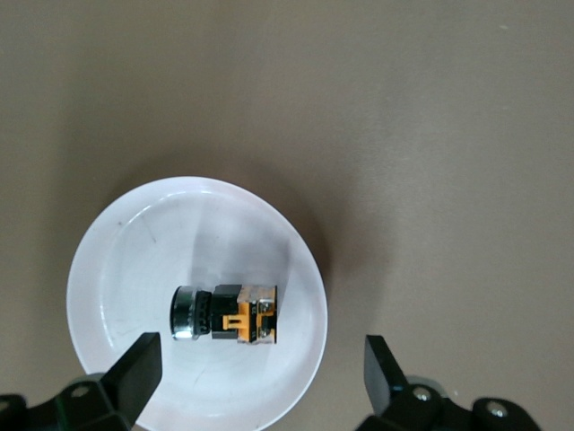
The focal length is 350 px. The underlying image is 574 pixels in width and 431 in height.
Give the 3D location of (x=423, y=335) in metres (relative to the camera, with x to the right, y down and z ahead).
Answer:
(0.092, 0.081, 0.236)

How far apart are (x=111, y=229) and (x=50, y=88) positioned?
116 mm

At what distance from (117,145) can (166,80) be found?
0.060m

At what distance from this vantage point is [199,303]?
0.720 ft

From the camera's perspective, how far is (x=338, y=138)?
233mm

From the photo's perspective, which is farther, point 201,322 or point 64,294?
point 64,294

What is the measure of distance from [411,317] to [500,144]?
0.418 ft

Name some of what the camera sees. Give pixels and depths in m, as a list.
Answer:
- orange switch (229, 314): 0.214 m
- small white plate (117, 260): 0.256 m

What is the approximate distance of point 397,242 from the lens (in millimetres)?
233

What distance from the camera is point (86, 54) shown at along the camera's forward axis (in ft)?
0.821

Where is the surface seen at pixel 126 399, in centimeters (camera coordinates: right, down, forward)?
(-5.6, 6.2, 11.7)

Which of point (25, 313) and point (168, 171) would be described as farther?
point (25, 313)

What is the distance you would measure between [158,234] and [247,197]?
0.246 ft

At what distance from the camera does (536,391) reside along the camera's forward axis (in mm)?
229

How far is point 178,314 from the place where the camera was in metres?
0.214

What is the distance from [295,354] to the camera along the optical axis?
0.244m

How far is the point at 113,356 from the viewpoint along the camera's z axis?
0.260m

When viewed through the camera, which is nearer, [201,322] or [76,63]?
[201,322]
